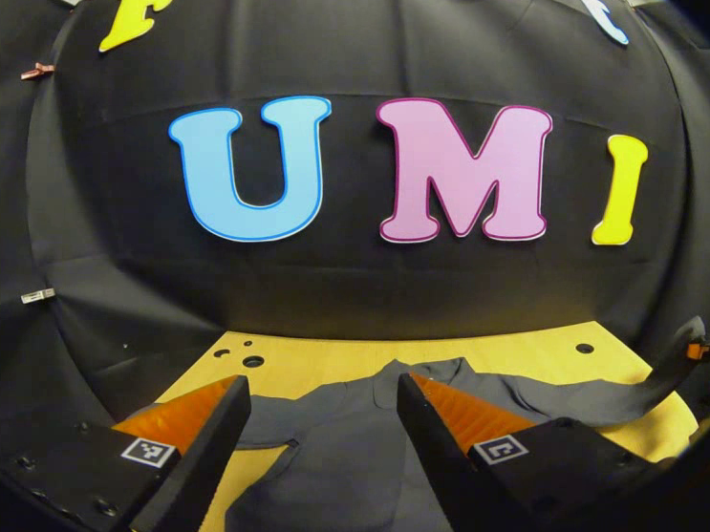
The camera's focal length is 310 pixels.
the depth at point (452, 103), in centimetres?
Roughly 48.1 centimetres
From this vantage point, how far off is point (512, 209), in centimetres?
Roughly 56.1 centimetres
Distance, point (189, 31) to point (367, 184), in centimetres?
Roughly 55.5 centimetres
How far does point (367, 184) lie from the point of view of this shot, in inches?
Roughly 22.0 inches
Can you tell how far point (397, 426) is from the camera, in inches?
Roughly 17.5 inches
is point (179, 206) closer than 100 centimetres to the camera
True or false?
True
